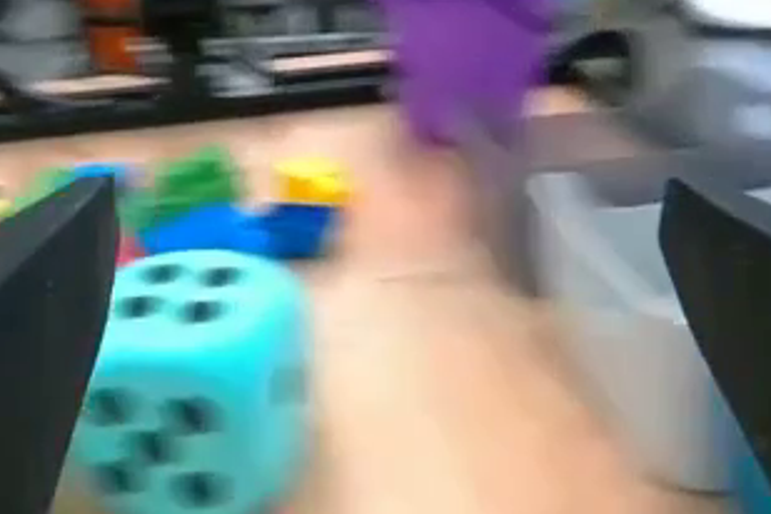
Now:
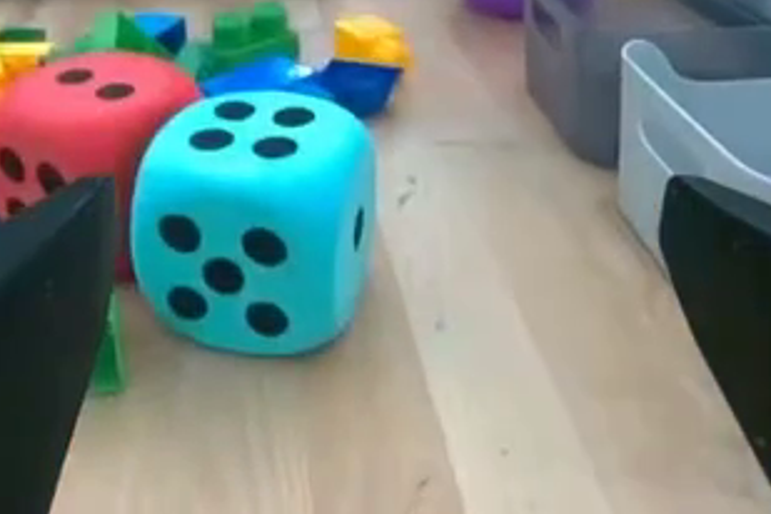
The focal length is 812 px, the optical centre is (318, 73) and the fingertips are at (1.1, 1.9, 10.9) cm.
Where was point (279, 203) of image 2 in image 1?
[205, 368]
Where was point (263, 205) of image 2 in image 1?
[190, 372]
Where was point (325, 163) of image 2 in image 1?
[251, 324]
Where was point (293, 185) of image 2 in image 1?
[219, 349]
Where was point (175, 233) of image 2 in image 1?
[104, 406]
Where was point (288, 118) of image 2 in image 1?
[215, 278]
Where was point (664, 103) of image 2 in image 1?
[577, 240]
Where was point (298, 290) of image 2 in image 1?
[225, 459]
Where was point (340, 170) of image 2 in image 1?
[266, 330]
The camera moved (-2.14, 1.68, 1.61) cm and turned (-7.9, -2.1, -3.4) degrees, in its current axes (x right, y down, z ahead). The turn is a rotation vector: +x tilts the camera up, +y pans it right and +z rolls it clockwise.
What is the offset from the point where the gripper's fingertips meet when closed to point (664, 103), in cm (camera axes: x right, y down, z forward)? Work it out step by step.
Same point in image 1: (577, 240)
Lens distortion: small
Corrected for the turn = (577, 240) rotated by (7.9, 2.1, 3.4) degrees = (598, 143)
Parallax in x = 598 - 664 = -66 px
Pixels from centre = 598 - 318 = 280 px
Depth = (focal length * move right - pixels from centre * move ahead) / parallax = (812 * (-2.14) - 280 * 1.61) / (-66) = (-1737.68 - 450.8) / (-66) = -2188.48 / (-66) = 33.2 cm
Right of the camera = (x - centre x) * depth / focal length = (664 - 318) * 33.2 / 812 = 14.1 cm
Down from the camera = (y - centre y) * depth / focal length = (103 - 73) * 33.2 / 812 = 1.2 cm
From the fingertips = (right, down, depth) - fingertips = (14.1, 1.2, 33.2) - (1.1, 1.9, 10.9) = (13.0, -0.7, 22.3) cm
Between the fingers? no
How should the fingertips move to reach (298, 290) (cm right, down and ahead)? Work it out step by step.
Same point in image 1: (225, 459)
Lens distortion: small
Corrected for the turn = (225, 459) rotated by (7.9, 2.1, 3.4) degrees = (241, 323)
Parallax in x = 241 - 298 = -57 px
Pixels from centre = 241 - 318 = -77 px
Depth = (focal length * move right - pixels from centre * move ahead) / parallax = (812 * (-2.14) - (-77) * 1.61) / (-57) = (-1737.68 - (-123.97)) / (-57) = -1613.71 / (-57) = 28.3 cm
Right of the camera = (x - centre x) * depth / focal length = (298 - 318) * 28.3 / 812 = -0.7 cm
Down from the camera = (y - centre y) * depth / focal length = (290 - 73) * 28.3 / 812 = 7.6 cm
From the fingertips = (right, down, depth) - fingertips = (-0.7, 7.6, 28.3) - (1.1, 1.9, 10.9) = (-1.8, 5.7, 17.4) cm
Between the fingers? no
